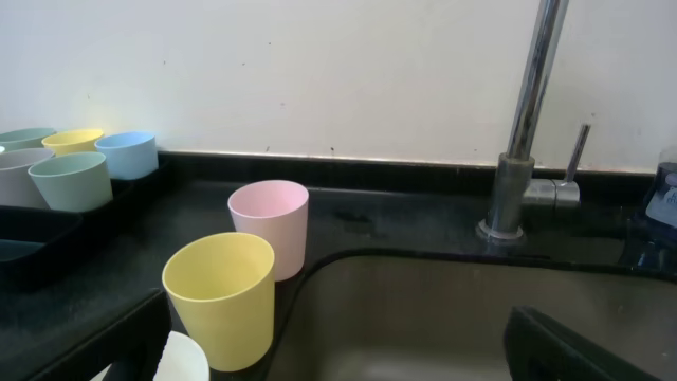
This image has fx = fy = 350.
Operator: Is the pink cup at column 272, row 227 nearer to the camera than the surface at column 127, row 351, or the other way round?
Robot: I'd say the surface at column 127, row 351.
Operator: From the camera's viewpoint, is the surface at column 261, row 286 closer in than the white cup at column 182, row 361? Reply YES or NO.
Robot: NO
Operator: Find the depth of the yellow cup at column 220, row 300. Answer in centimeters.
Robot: Roughly 21.5 cm.
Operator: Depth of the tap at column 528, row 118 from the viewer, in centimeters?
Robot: 36.4 cm.
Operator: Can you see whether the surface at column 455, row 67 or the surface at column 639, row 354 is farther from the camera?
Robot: The surface at column 455, row 67 sits farther back.
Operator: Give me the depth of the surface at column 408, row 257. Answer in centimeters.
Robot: 38.3 cm.
